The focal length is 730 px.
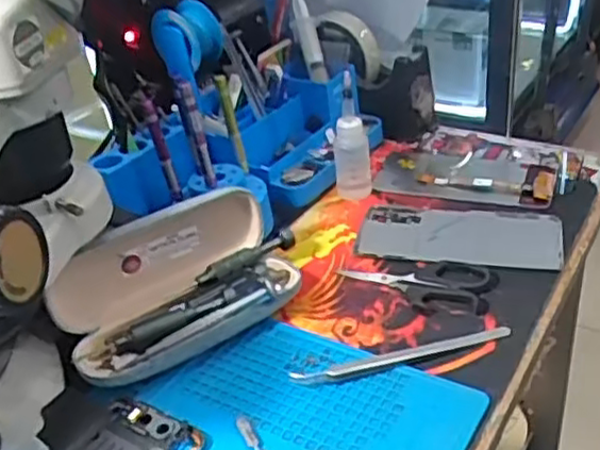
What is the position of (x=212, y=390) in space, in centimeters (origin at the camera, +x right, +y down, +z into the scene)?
(-5.5, 10.5, 46.2)

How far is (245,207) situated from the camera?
1.755ft

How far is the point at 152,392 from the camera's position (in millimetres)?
463

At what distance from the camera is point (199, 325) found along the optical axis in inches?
18.99

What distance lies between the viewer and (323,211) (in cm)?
62.3

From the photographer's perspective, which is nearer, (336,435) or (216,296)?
(336,435)

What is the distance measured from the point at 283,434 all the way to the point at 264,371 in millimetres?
58

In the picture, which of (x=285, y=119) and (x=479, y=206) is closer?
(x=479, y=206)

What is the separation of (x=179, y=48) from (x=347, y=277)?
0.758 ft

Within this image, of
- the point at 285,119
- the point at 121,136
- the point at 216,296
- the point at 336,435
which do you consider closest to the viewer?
the point at 336,435

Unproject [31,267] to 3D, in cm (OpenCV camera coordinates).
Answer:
(-12.6, 2.0, 35.4)

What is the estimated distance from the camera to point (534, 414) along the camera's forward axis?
0.80m

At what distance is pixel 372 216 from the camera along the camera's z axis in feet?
1.99

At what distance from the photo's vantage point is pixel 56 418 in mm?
445

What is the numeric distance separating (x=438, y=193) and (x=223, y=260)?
0.21m

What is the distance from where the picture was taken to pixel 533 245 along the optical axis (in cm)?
55.0

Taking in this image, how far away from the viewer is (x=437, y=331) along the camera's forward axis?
0.49 meters

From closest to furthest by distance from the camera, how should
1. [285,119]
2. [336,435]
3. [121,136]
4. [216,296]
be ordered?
1. [336,435]
2. [216,296]
3. [121,136]
4. [285,119]

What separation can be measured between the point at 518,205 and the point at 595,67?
6.997ft

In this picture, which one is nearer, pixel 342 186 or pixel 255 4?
pixel 342 186

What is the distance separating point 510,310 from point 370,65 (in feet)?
1.00

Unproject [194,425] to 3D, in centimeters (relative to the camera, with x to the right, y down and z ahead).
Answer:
(-6.2, 11.8, 43.3)

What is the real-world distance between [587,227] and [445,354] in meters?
0.19
